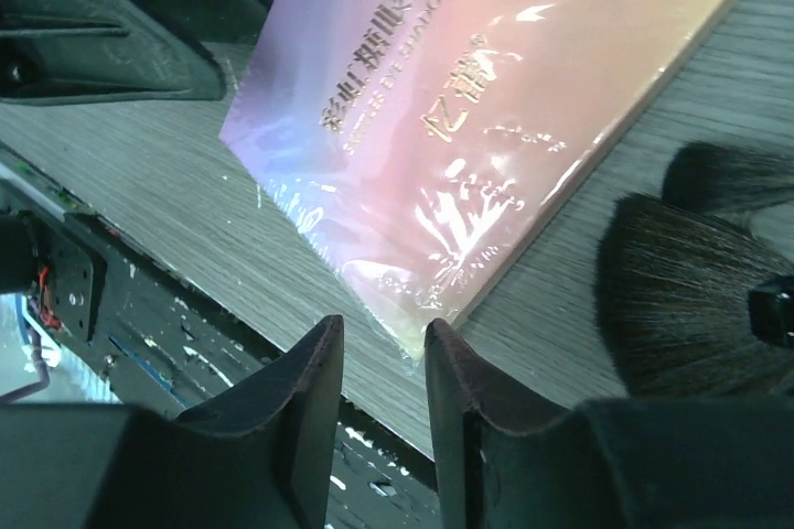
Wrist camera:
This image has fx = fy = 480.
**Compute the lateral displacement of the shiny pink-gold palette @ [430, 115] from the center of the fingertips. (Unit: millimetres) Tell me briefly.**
17 millimeters to the right, more or less.

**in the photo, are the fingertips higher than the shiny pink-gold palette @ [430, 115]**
No.

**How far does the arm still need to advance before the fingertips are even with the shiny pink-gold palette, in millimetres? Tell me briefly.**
65 millimeters.

